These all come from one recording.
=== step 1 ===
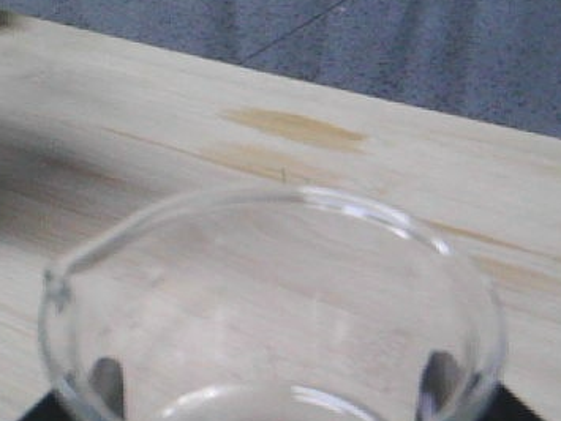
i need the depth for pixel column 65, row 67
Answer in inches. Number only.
11.9
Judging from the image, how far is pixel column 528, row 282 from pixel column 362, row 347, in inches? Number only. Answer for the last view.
3.6
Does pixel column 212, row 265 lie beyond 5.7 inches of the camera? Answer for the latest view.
No.
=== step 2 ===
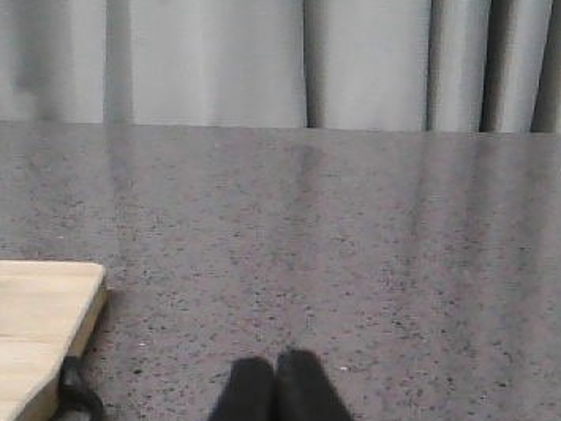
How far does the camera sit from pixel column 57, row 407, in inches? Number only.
11.4
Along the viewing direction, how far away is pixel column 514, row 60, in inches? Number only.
27.6
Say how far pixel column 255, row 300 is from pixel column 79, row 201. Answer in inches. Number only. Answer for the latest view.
7.1
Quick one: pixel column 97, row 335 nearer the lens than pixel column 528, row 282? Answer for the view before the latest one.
Yes.
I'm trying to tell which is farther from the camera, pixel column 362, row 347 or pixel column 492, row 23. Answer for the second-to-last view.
pixel column 492, row 23
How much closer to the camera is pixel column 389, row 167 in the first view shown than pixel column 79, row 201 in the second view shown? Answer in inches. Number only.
10.7
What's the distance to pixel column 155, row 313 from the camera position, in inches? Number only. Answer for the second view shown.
14.5
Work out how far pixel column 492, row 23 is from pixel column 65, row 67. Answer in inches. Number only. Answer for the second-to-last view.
9.2
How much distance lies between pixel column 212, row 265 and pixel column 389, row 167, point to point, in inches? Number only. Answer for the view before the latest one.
5.7
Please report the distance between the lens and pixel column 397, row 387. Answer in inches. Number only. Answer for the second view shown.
12.4
